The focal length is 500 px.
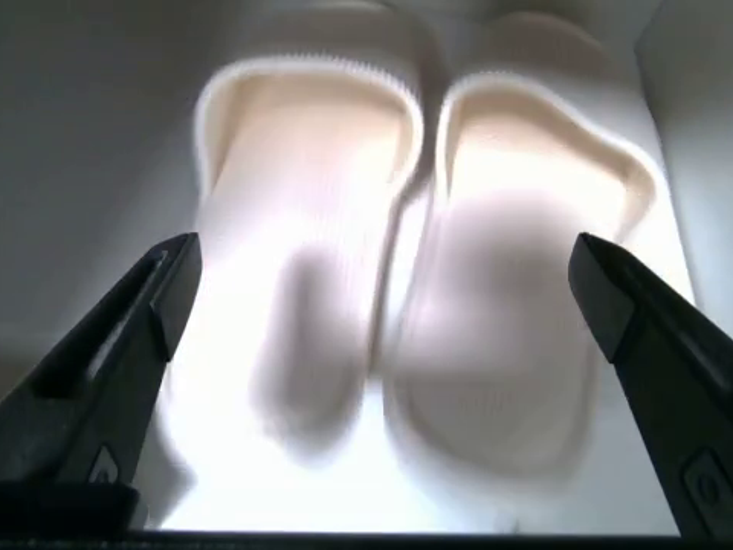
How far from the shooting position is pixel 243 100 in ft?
0.634

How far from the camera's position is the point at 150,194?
210 millimetres

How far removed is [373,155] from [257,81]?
5.4cm

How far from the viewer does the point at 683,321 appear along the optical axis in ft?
0.293

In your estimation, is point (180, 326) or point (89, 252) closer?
point (180, 326)

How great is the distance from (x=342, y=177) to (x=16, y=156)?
0.503 feet

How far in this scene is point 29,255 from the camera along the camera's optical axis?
199 mm

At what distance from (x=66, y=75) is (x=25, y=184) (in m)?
0.062

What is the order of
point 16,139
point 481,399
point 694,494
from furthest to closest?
point 16,139
point 481,399
point 694,494

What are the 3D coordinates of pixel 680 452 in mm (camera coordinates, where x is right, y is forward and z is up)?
(54, 86, -31)

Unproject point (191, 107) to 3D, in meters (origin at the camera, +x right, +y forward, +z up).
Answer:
(-0.083, 0.230, 0.079)

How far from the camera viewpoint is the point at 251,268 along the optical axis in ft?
0.564

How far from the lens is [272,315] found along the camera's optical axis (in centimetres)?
16.5

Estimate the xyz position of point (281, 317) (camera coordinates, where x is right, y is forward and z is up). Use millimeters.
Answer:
(-28, 164, -14)

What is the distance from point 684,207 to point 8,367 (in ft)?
0.900

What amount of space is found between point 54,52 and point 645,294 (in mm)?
279

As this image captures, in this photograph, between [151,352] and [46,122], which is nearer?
[151,352]

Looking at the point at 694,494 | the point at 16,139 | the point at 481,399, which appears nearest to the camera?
the point at 694,494

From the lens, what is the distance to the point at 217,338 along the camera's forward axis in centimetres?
16.1

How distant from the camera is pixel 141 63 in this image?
0.241 metres

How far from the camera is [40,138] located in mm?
222

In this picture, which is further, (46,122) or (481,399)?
(46,122)

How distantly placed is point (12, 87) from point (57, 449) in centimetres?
23.8
